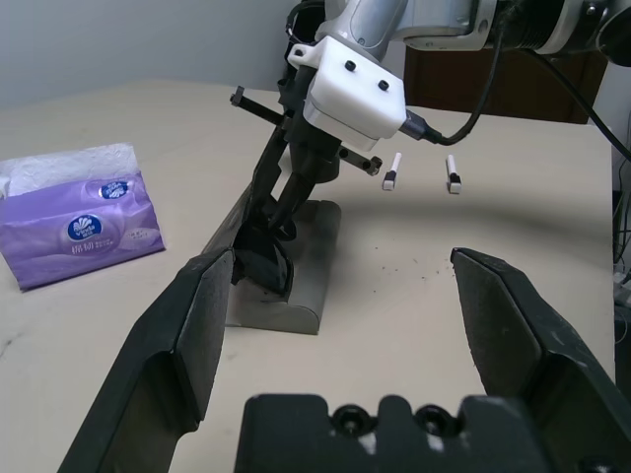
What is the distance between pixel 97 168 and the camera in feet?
1.139

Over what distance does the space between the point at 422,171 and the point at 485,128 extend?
0.749 feet

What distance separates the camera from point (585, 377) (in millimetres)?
70

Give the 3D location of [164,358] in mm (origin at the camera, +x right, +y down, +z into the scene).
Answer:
(-31, 25, 79)

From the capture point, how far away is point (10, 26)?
121.3 centimetres

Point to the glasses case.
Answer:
[297,286]

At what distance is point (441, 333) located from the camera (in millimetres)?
265

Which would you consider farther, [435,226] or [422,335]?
[435,226]

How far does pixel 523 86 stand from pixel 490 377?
5.951ft

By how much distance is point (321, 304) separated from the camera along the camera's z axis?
0.905 feet

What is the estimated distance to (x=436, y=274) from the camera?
0.321 metres

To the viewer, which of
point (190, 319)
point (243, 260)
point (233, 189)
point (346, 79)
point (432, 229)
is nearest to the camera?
point (190, 319)

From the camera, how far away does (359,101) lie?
0.628 ft

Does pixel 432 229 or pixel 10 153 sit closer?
pixel 432 229

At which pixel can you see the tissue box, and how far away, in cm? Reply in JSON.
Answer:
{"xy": [80, 232], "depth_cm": 31.8}

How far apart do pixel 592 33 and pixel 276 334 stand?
297 mm

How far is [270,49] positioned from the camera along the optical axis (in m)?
2.203

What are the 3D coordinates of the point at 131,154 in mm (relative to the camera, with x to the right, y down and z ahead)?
(-172, -78, 361)

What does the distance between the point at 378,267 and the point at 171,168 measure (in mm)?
352
